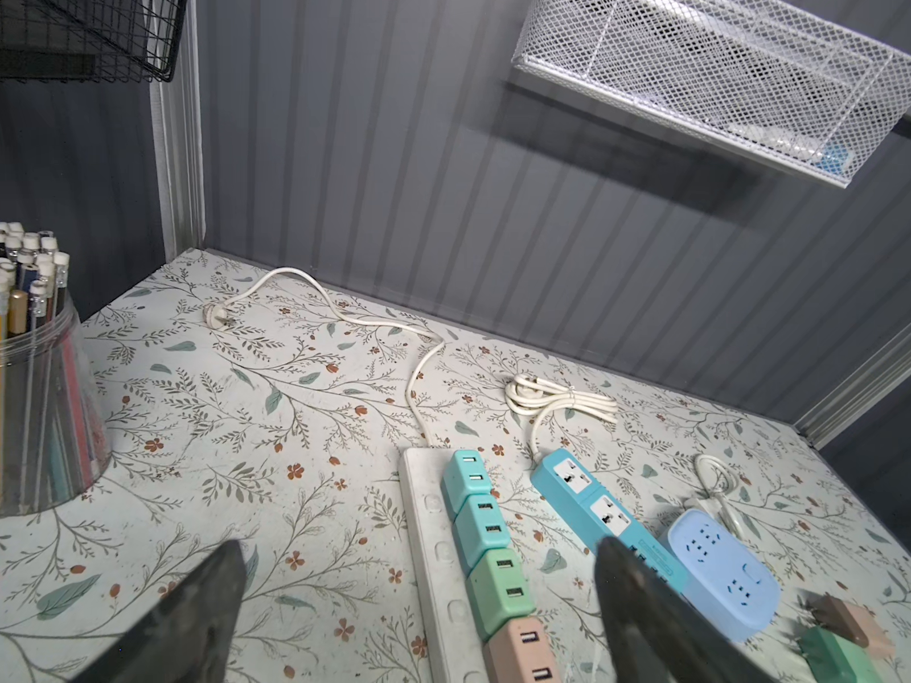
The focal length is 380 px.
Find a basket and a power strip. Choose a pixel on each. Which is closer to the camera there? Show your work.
Basket: pixel (729, 77), depth: about 42.9 cm
Power strip: pixel (430, 550), depth: about 31.7 cm
Depths: 31.7 < 42.9
Closer to the camera: power strip
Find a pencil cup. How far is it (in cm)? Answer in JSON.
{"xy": [7, 414], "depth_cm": 24.2}
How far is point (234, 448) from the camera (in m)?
0.372
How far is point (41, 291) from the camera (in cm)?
22.3
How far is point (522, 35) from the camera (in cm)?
43.0
